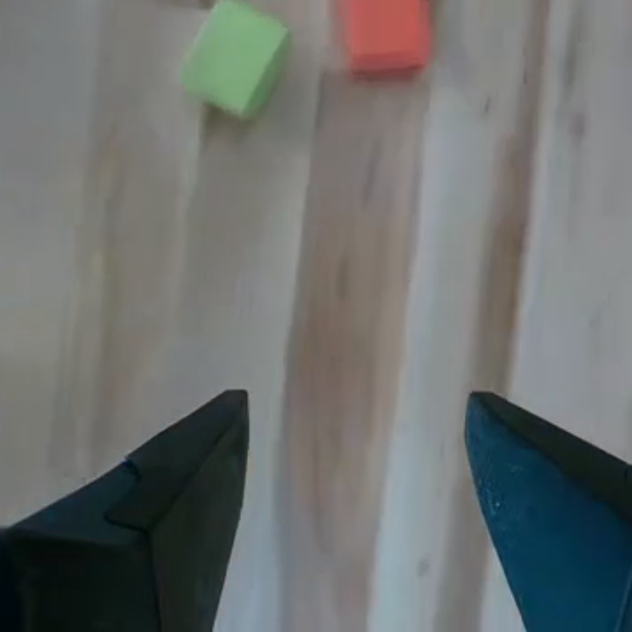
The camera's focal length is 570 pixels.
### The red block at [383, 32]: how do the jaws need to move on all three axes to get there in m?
It needs 0.01 metres right, 0.08 metres up and 0.14 metres forward.

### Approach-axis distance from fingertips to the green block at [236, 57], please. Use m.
0.13 metres ahead.

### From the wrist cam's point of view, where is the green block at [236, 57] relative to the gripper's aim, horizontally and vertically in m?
Shift it 0.04 metres left and 0.08 metres up.

